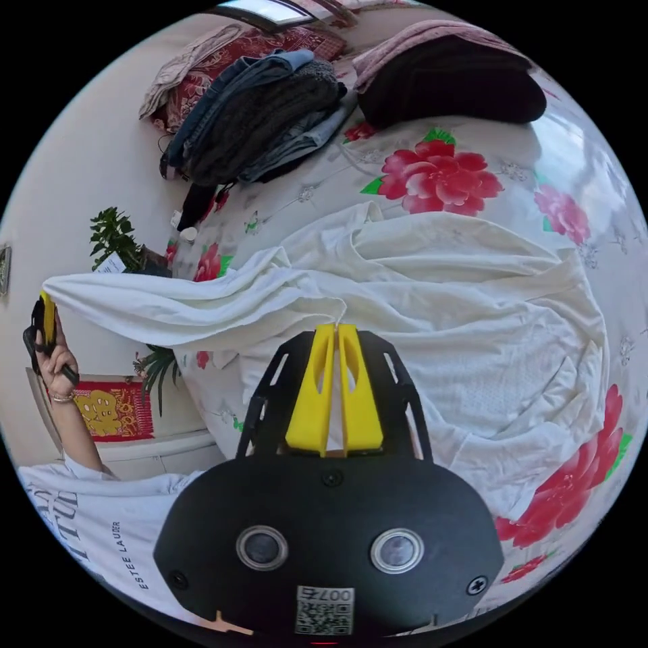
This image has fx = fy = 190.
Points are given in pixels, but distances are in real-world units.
Prompt: Checking: how far is pixel (474, 420) from pixel (374, 170)?
Response: Around 326 millimeters.

Prompt: What's the range from the camera to pixel (474, 420)?
Response: Around 126 millimeters.

Prompt: If I'm looking through this camera, how far away is pixel (320, 181)?
Response: Around 262 millimeters.

Prompt: Give me the range from the camera to pixel (433, 387).
Response: Around 149 millimeters.

Prompt: How far away from the viewer does pixel (378, 419) sit?
Response: Around 64 millimeters.

Prompt: Please determine how far apart pixel (433, 387) and pixel (174, 451) are.
Response: Around 2450 millimeters.

Prompt: Say the depth of pixel (374, 170).
Response: Around 209 millimeters.

